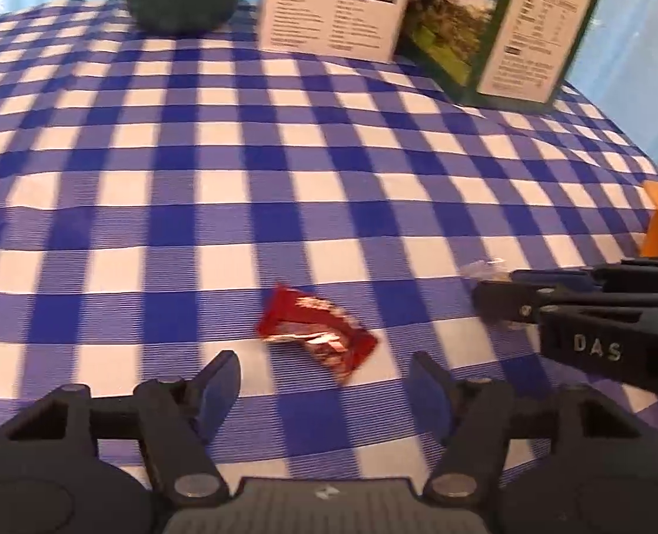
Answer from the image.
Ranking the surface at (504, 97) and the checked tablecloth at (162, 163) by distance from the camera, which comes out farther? surface at (504, 97)
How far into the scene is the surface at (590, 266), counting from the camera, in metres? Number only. 0.267
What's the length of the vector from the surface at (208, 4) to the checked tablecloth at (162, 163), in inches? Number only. 8.5
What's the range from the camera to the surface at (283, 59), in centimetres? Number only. 36.1
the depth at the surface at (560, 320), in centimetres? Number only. 13.8
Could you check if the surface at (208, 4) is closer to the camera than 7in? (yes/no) No
